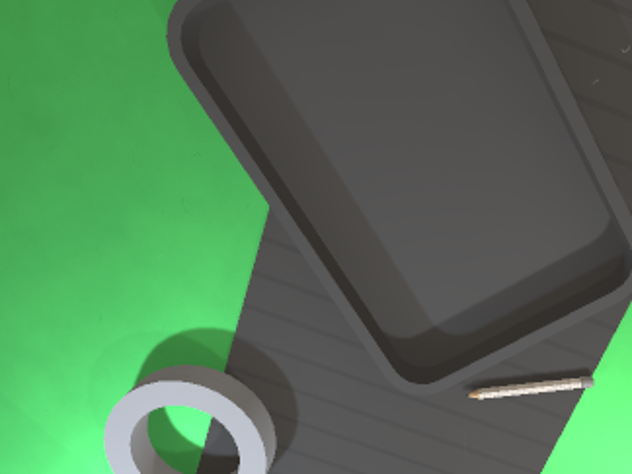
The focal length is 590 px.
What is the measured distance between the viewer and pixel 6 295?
0.445m

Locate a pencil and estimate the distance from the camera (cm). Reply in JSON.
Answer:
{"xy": [533, 387], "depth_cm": 36.7}

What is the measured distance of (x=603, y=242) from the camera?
13.36 inches

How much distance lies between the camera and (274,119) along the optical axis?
14.51 inches

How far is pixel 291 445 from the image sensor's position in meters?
0.425

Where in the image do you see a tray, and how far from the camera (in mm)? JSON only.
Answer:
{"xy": [410, 121], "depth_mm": 350}

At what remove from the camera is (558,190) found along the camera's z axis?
339mm

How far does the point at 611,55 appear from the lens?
31.9 cm
